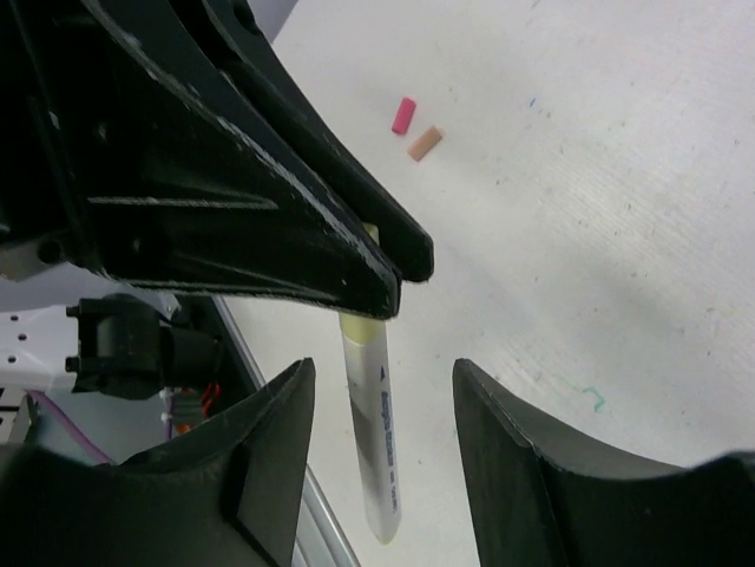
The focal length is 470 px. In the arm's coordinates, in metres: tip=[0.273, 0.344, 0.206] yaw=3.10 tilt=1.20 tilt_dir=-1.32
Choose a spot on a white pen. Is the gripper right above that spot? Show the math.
White pen: at (366, 341)
Going straight down, the gripper lands at: (561, 372)
Gap right in the picture ≈ 0.012 m (as if seen from straight overhead; perspective puts the point's pixel left of the landing spot)
Gap up in the picture ≈ -0.001 m
Picture right, in the arm's axes = (cos(yaw), sin(yaw)) = (cos(3.10), sin(3.10)) = (-0.999, 0.042)
Picture up, in the arm's axes = (-sin(yaw), cos(yaw)) = (-0.042, -0.999)
Move = gap right × picture right + gap up × picture up = 0.012 × (-0.999, 0.042) + (-0.001) × (-0.042, -0.999) = (-0.012, 0.002) m
New position = tip + move = (0.273, 0.344) + (-0.012, 0.002) = (0.261, 0.346) m
Distance to move = √((-0.012)² + 0.002²) = 0.012 m
Lined up (within 0.02 m)? 0.012 < 0.02, so yes
